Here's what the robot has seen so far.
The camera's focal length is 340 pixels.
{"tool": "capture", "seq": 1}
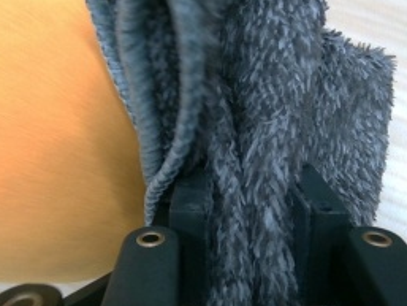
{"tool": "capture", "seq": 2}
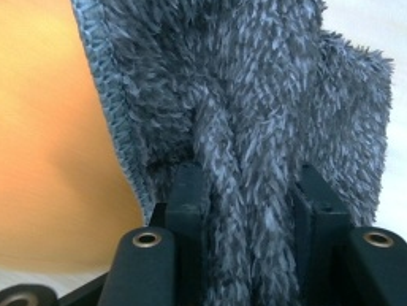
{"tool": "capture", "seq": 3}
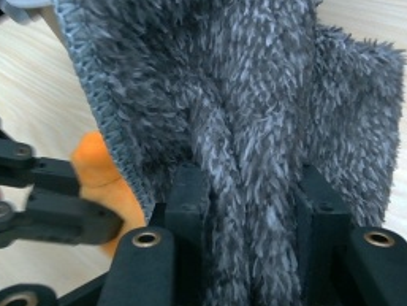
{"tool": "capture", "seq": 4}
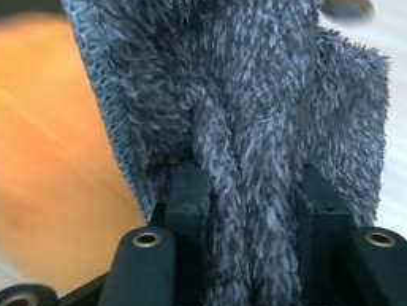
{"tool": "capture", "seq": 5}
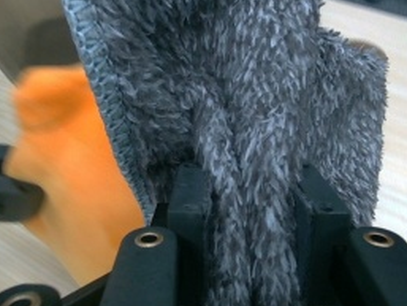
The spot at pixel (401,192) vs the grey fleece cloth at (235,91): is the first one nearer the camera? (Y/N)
N

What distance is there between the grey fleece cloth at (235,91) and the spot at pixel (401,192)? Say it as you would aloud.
Twenty-one centimetres

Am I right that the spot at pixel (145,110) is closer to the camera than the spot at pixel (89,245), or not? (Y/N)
Y

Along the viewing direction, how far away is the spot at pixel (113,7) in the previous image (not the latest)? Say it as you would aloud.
Eight centimetres

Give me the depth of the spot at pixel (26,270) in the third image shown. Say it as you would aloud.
Twenty-five centimetres

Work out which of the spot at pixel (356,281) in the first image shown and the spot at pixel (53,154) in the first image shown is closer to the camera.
The spot at pixel (356,281) in the first image shown

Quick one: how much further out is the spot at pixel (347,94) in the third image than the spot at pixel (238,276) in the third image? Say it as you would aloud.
Three centimetres

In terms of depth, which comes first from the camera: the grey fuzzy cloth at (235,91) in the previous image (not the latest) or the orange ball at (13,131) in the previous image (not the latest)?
The grey fuzzy cloth

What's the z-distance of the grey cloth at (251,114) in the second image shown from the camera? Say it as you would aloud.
Nine centimetres

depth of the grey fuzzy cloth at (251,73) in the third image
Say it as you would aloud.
Nine centimetres

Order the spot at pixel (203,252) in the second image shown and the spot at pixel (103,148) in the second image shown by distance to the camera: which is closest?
The spot at pixel (203,252) in the second image shown

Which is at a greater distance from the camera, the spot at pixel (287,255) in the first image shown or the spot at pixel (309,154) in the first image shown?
The spot at pixel (309,154) in the first image shown

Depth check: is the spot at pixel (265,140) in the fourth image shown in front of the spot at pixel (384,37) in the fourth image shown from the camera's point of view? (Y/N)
Y

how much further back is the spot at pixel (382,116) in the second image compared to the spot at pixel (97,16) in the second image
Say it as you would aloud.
Four centimetres

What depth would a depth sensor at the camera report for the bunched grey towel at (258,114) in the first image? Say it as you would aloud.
Nine centimetres

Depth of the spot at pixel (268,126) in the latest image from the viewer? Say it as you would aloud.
Nine centimetres

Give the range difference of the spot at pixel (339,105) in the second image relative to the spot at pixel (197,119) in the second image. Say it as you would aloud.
Two centimetres

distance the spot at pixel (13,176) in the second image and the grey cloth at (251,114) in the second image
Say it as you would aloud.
Sixteen centimetres

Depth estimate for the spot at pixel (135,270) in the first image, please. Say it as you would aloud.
Six centimetres

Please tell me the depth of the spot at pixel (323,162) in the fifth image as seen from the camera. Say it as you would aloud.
Eleven centimetres

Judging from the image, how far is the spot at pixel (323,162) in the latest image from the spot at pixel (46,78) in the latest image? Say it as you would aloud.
Nine centimetres

